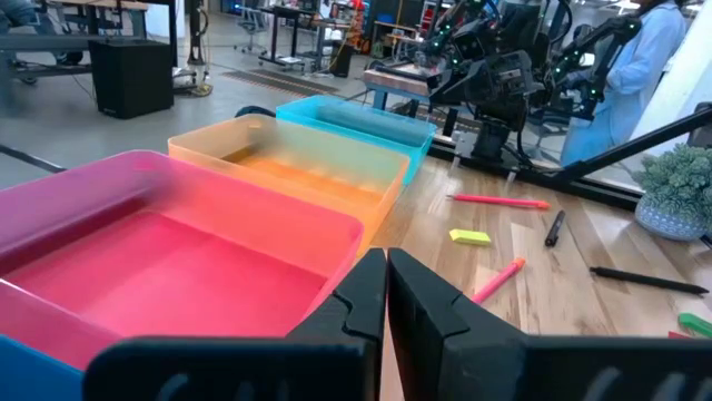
Which thirds line would the pink pencil located at x=515, y=266 have to cross the centre of the frame to reach: right or left?
=> left
Pushed sideways the long way to the frame's border, which border does the pink bin located at x=154, y=248 hit, left or right?
=> right
Which side border of the image, right or left, has less space between it and the pink bin located at x=154, y=248?
=> left
